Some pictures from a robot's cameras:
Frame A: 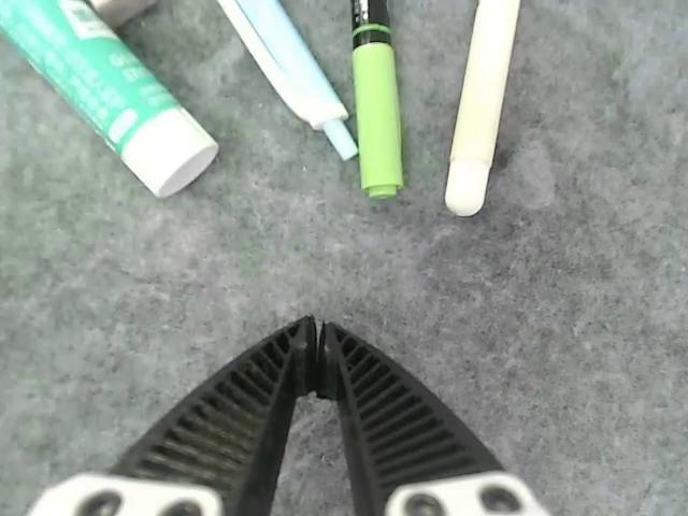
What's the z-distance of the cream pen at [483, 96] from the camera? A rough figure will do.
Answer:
142 millimetres
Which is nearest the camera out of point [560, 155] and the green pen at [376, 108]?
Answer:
The green pen at [376, 108]
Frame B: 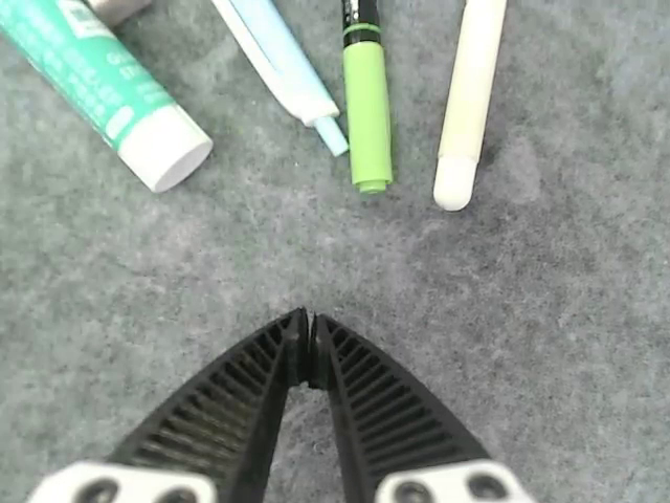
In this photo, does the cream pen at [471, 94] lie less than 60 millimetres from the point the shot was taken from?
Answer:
No
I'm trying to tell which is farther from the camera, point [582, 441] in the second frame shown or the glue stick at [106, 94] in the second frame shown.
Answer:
Point [582, 441] in the second frame shown
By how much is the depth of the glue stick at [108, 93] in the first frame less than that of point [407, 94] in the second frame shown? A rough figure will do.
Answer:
33 millimetres
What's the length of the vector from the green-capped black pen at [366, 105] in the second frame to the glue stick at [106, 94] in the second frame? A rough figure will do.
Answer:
66 millimetres
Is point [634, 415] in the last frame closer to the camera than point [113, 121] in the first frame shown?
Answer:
No
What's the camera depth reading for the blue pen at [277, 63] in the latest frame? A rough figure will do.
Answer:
134 millimetres
